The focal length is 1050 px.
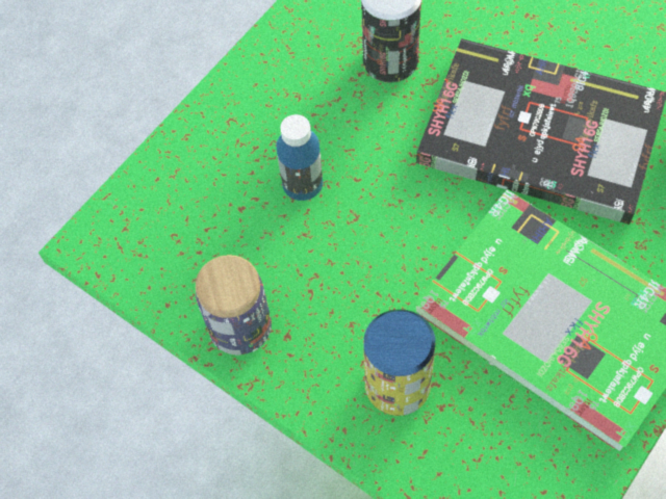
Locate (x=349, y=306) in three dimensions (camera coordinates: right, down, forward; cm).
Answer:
(1.7, 6.0, 110.2)

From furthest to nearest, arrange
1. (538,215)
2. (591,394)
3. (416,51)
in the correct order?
(416,51) → (538,215) → (591,394)

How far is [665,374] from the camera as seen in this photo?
1.031m

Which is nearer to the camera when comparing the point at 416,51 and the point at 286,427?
the point at 286,427

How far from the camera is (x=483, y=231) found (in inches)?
43.78

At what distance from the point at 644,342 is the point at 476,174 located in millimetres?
258

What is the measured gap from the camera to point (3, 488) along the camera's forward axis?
6.285 ft

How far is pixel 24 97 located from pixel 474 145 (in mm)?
1447

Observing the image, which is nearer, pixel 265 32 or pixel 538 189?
pixel 538 189

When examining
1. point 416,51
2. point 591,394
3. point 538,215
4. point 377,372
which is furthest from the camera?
point 416,51

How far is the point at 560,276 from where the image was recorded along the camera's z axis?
3.558 ft

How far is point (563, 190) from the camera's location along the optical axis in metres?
1.127

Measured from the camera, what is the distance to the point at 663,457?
74.41 inches

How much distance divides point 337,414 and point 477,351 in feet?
0.513

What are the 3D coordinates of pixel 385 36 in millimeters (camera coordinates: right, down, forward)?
(58, -234, 1151)

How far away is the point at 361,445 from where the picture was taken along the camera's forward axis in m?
1.033

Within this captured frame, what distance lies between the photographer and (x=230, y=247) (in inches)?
44.87

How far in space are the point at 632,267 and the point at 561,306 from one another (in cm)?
8.8

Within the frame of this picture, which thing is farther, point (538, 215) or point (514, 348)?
point (538, 215)

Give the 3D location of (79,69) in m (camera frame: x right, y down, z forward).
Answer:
(-0.568, -0.405, 2.344)

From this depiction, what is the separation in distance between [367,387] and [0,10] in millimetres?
1762

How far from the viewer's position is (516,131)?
1164 mm

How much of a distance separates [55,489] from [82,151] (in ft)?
2.397
